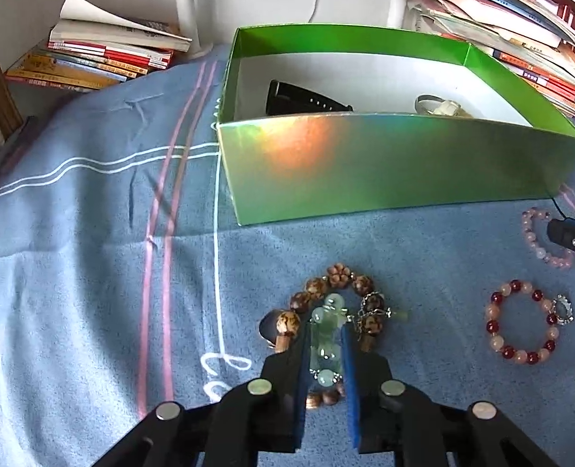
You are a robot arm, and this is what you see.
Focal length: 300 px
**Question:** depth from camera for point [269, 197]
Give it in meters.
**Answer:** 0.165 m

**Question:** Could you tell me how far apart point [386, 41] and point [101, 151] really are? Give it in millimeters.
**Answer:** 316 mm

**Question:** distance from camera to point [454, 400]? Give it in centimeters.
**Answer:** 11.2 cm

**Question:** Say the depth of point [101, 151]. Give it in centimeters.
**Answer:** 25.2 cm

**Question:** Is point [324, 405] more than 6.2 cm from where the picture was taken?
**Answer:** Yes

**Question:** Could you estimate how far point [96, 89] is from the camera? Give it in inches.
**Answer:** 13.7 in

